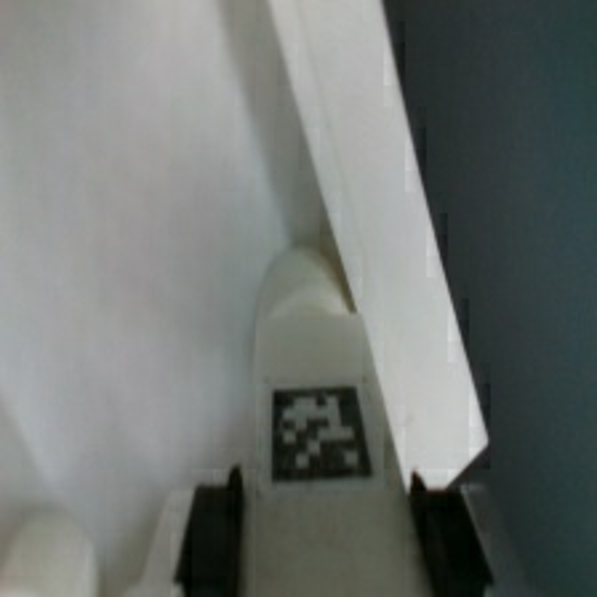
the spot at column 190, row 198 depth (centimetres):
15.1
the spot at column 211, row 233 depth (centimetres):
15.3
the spot at column 105, row 147 depth (centimetres):
14.5
the spot at column 38, row 529 depth (centimetres):
16.6
the spot at column 249, row 115 depth (centimetres):
14.7
the spot at column 382, row 70 depth (centimetres):
12.1
camera-to-spot at column 51, row 262 distance (centimetres):
15.1
the spot at column 105, row 147 to the spot at column 211, row 233 straight line (centimetres):
3.9
